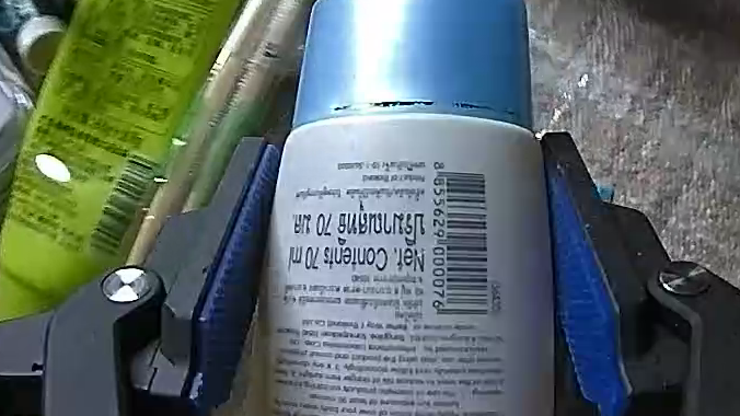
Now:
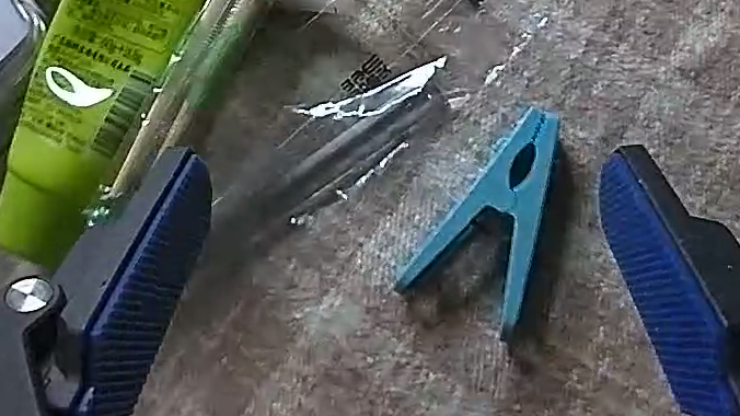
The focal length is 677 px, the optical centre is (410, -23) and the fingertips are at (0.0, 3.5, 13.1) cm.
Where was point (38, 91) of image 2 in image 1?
[27, 180]
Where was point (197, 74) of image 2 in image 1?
[205, 159]
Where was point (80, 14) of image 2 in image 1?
[70, 93]
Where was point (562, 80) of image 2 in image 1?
[608, 142]
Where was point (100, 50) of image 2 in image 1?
[93, 133]
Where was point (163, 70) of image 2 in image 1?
[165, 155]
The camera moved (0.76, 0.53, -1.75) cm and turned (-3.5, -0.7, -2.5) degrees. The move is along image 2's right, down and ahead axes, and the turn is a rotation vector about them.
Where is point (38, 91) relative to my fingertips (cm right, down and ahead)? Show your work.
Same point in image 1: (27, 180)
Lens distortion: too large to triangulate
Estimated depth ≈ 15.2 cm
Right of the camera ≈ -9.5 cm
Down from the camera ≈ 2.9 cm
From the fingertips = (right, down, depth) - fingertips = (-9.5, 2.9, 15.2) - (0.0, 3.5, 13.1) = (-9.5, -0.6, 2.1) cm
Between the fingers? no
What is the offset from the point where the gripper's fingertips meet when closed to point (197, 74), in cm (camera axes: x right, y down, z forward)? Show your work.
Same point in image 1: (205, 159)
Lens distortion: too large to triangulate
Estimated depth ≈ 16.2 cm
Right of the camera ≈ -5.3 cm
Down from the camera ≈ 2.4 cm
From the fingertips = (right, down, depth) - fingertips = (-5.3, 2.4, 16.2) - (0.0, 3.5, 13.1) = (-5.3, -1.1, 3.1) cm
Between the fingers? no
